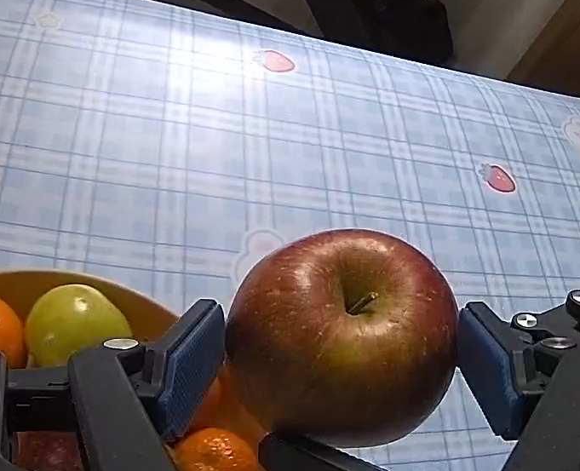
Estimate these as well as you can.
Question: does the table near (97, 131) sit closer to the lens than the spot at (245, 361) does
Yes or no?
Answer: No

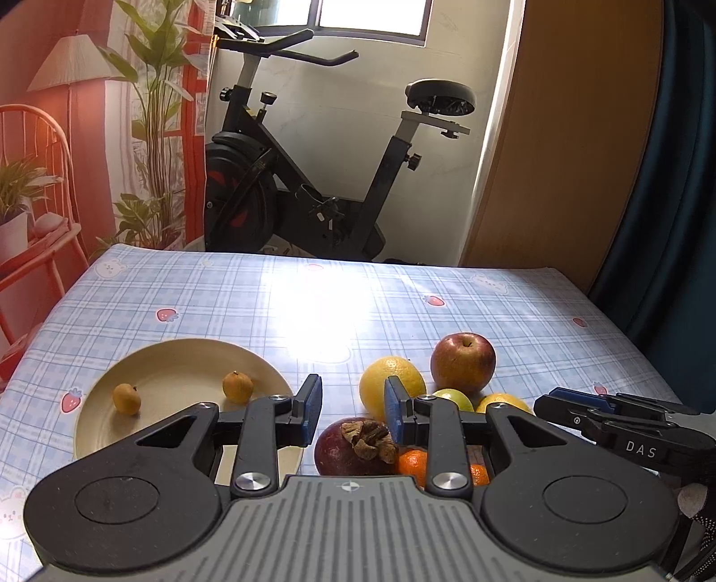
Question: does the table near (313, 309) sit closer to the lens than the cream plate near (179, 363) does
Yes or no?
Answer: No

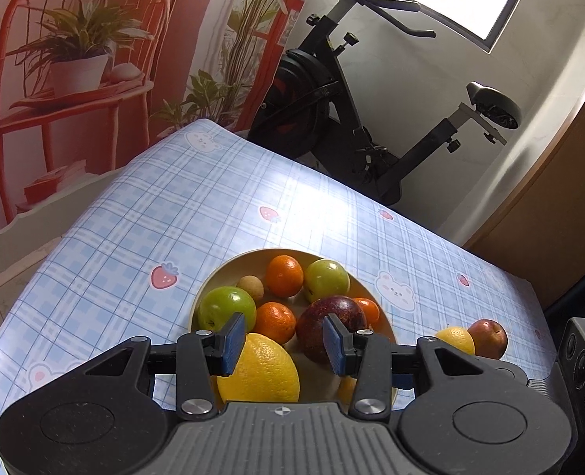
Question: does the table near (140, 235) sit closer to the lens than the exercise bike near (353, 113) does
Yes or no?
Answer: Yes

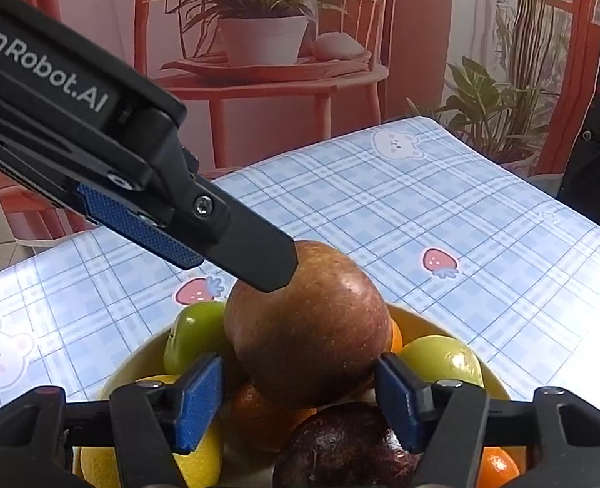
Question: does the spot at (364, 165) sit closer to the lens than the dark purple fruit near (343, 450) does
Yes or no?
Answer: No

